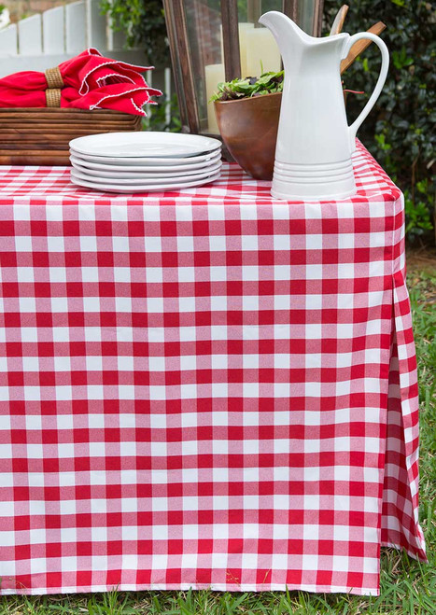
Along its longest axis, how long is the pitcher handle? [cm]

22 centimeters.

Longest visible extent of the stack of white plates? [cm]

28 centimeters.

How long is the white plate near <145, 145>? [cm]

30 centimeters.

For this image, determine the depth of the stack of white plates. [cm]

214 centimeters.

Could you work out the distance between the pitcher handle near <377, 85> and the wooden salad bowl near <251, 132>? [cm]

26 centimeters.

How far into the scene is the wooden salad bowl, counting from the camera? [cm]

219 centimeters.

